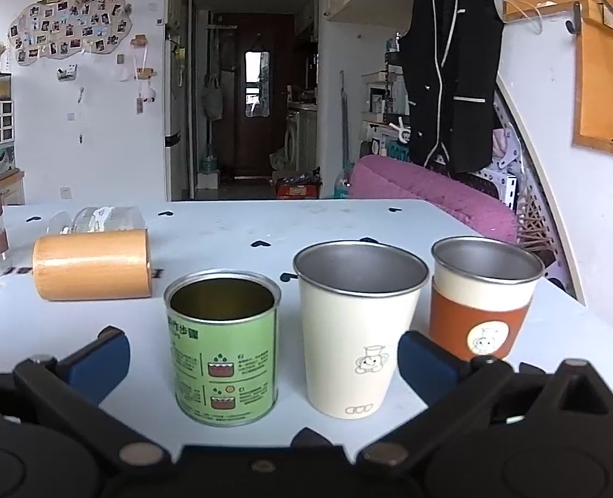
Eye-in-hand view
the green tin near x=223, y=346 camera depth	0.23 meters
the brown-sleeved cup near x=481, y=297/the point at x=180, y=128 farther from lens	The point at x=180, y=128
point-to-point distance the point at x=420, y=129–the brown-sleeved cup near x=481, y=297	0.97 meters
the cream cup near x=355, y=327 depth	0.22 meters
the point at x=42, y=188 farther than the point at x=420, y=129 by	1.31 meters
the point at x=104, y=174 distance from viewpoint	2.47 meters
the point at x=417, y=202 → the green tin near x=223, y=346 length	0.67 meters
